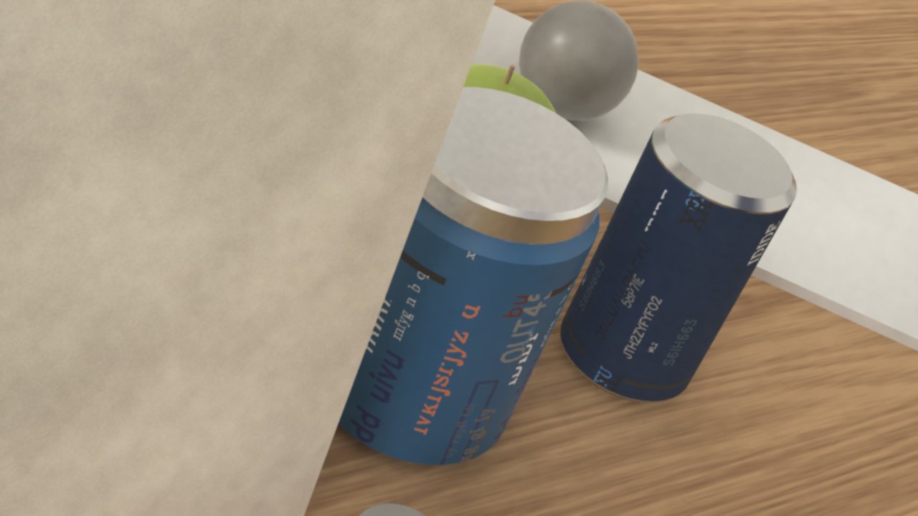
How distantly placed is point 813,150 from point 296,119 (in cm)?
57.4

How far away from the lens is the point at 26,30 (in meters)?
0.28

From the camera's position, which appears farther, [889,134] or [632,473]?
[889,134]

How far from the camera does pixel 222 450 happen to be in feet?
1.50

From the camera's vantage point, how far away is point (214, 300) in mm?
397

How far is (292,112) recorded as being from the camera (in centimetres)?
36.6

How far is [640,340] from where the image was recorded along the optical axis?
632 mm

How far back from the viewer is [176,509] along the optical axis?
0.46 metres

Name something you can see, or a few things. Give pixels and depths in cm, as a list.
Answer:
- jar (478,281): 52.0 cm
- ball (580,59): 77.1 cm

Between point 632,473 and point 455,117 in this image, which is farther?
point 632,473

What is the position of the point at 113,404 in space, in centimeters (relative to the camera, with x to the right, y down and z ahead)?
(-9.5, 4.0, 39.4)

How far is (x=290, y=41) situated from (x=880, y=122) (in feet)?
2.25

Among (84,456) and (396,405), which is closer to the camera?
(84,456)

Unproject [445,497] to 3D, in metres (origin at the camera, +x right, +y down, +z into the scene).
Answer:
(-0.006, 0.096, 0.578)

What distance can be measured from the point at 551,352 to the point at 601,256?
0.06 meters

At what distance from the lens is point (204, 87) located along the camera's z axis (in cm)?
33.5

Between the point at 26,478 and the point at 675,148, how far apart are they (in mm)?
314

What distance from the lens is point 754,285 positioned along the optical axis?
0.76 meters
